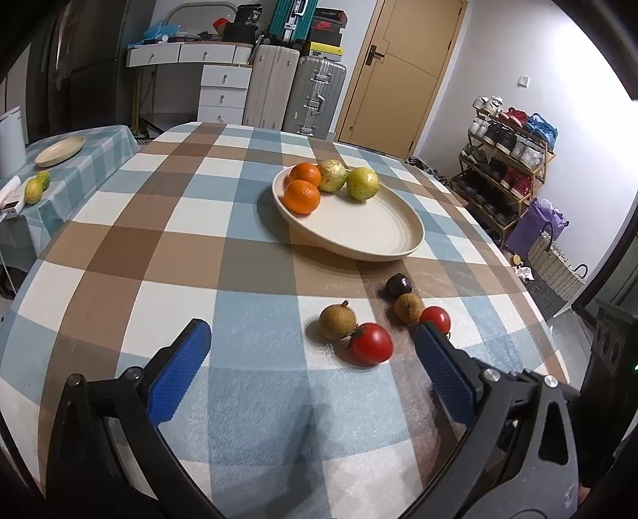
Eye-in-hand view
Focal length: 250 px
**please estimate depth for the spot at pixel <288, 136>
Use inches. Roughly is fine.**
Approximately 23 in.

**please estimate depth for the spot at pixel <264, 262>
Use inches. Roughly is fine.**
Approximately 10 in.

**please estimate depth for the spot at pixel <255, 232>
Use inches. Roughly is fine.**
Approximately 11 in.

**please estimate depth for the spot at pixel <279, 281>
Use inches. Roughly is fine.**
Approximately 9 in.

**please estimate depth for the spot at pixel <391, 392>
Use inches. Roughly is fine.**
Approximately 7 in.

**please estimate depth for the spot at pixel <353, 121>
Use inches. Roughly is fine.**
Approximately 97 in.

